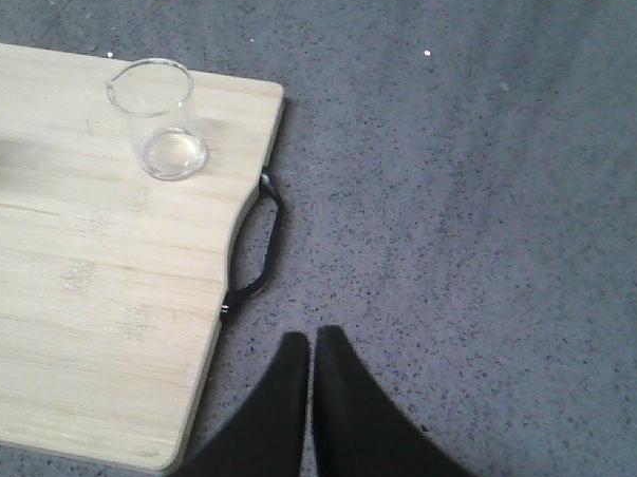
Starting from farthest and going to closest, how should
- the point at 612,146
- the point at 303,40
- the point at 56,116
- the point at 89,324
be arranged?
the point at 303,40 > the point at 612,146 > the point at 56,116 > the point at 89,324

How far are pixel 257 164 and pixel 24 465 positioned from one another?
20.8 cm

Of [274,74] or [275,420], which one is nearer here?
[275,420]

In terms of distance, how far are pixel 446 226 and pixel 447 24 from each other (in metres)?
0.229

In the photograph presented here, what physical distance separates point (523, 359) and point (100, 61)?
0.361 meters

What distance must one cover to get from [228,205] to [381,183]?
0.360ft

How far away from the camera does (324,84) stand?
0.418 metres

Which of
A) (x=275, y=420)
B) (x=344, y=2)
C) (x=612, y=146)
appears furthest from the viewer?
(x=344, y=2)

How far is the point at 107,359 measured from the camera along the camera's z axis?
0.867 feet

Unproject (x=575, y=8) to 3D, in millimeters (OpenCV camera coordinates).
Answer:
(246, -220, 495)

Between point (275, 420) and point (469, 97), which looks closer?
point (275, 420)

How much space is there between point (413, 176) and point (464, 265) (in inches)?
3.02

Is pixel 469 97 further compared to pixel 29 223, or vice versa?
pixel 469 97

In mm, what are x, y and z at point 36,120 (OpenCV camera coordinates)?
(-195, -81, 358)

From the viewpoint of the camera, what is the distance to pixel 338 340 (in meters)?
0.108

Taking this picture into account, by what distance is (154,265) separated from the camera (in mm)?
297

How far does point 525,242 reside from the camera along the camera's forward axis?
1.117ft

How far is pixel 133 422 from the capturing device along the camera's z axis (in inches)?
9.72

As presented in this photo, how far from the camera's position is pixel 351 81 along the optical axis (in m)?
0.422

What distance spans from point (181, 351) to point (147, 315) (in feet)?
0.098

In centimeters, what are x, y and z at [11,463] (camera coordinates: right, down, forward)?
(-14.6, 10.7, 24.9)

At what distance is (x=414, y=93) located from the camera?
0.417 metres

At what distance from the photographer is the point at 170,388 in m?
0.257
